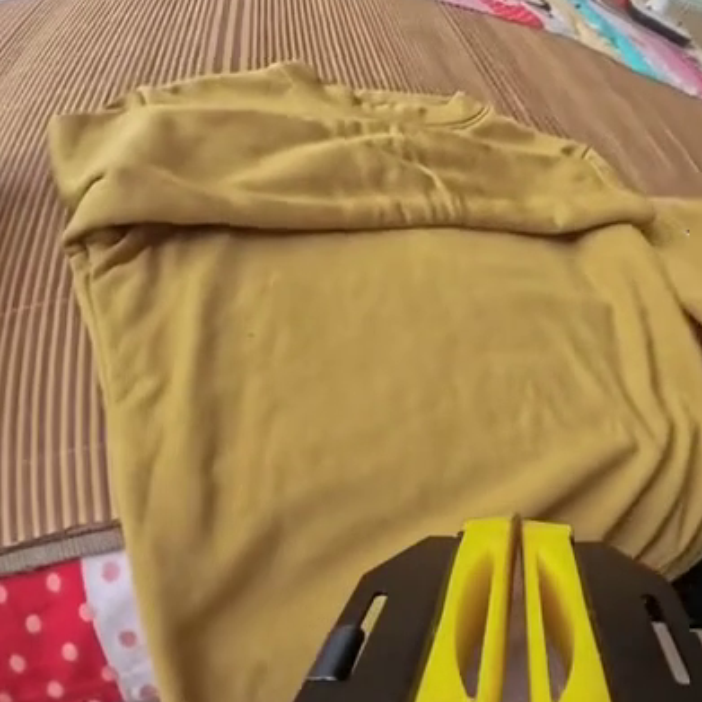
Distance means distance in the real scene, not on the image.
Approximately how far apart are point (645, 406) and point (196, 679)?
1.556 ft

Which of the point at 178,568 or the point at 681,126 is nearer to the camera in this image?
the point at 178,568

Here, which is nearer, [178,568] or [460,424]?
[178,568]

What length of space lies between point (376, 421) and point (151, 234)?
0.848 feet

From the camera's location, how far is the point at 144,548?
297 mm

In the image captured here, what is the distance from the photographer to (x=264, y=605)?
30.6 centimetres

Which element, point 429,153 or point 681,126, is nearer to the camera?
point 429,153

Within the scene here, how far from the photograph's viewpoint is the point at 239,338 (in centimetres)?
40.9

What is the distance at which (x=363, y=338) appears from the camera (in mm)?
435

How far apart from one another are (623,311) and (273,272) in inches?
15.21

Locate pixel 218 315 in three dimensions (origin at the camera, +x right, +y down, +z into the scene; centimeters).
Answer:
(-10.5, -3.1, 41.7)

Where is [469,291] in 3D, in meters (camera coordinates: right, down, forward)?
(0.111, -0.060, 0.499)

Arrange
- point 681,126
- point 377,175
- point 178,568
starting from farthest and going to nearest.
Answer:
point 681,126 → point 377,175 → point 178,568

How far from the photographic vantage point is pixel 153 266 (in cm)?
43.7

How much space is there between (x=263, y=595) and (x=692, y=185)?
1.107m

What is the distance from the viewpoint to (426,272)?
50.0 centimetres

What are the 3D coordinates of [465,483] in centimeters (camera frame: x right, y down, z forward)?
(8.7, 10.1, 37.8)

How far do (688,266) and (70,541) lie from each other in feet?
2.380

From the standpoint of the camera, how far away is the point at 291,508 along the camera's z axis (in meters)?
0.338

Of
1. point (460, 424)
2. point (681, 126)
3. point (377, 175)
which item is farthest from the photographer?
point (681, 126)

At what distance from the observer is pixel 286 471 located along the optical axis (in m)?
0.351

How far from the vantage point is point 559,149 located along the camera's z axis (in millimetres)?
723

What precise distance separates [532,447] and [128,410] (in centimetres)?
31.7
